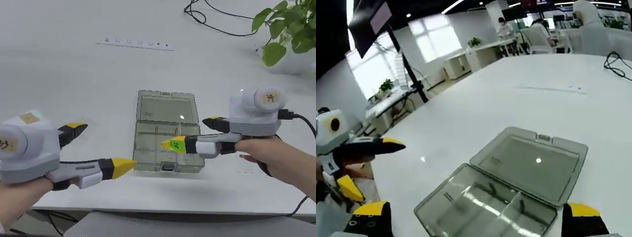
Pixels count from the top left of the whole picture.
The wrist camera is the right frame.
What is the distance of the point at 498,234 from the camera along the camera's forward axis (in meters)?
0.15

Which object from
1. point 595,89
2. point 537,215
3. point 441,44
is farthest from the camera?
point 441,44

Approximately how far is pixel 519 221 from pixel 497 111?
12.48 inches

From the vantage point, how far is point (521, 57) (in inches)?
40.22

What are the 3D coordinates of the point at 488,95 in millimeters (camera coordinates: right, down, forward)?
(54, -89, 568)

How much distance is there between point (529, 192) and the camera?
163mm

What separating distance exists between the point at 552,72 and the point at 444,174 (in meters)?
0.58

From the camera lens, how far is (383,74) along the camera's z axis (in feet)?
12.48

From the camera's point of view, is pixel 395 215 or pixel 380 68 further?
pixel 380 68

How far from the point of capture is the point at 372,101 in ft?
10.36

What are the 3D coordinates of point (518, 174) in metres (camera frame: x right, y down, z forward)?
(0.064, 0.080, 0.197)

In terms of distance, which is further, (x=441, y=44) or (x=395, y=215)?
(x=441, y=44)

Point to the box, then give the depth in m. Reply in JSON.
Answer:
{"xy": [530, 164], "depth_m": 0.208}

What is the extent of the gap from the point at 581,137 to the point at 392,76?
481.5 cm

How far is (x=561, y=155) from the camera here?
198 millimetres

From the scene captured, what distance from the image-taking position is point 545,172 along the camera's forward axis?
18.5 centimetres

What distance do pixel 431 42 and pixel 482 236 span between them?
5356 mm

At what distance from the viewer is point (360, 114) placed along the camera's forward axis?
3.52m
